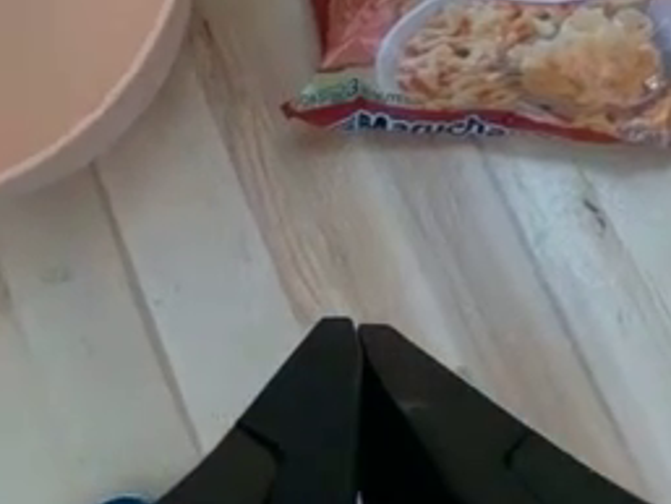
Query: Say the depth of the surface at column 137, row 197. I need it in inches. Digits only.
Result: 11.2
Query: Measure the surface at column 643, row 100 to the surface at column 515, row 450, straight line. I need it in inches. Digits only.
Result: 7.8
Query: i need the depth for the surface at column 3, row 413
I need it in inches. Digits only.
Result: 11.0
Query: How far back from the lens is the surface at column 515, row 450 (inches)? Digits only.
Result: 2.8
